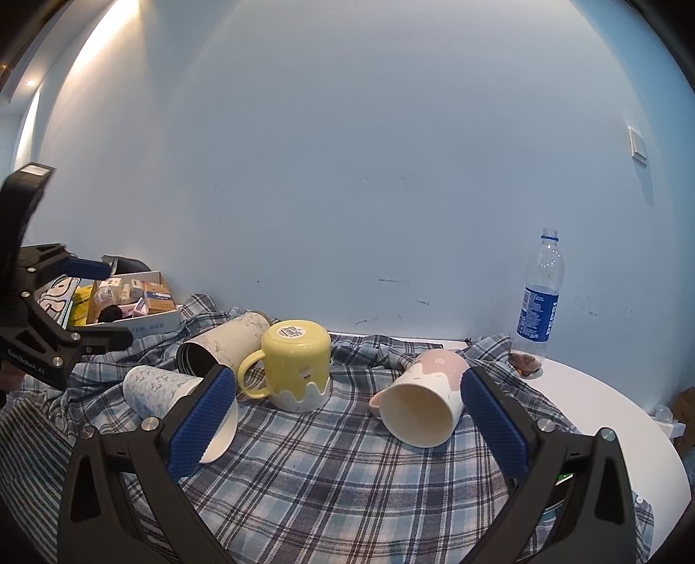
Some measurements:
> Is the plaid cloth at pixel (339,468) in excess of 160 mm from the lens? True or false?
true
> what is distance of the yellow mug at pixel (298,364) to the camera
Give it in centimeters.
27.9
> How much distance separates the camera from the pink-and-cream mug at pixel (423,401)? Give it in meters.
0.232
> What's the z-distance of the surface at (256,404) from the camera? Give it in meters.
0.297
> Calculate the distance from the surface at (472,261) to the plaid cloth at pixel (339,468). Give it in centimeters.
40.8
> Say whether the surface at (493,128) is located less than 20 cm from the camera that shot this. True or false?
false
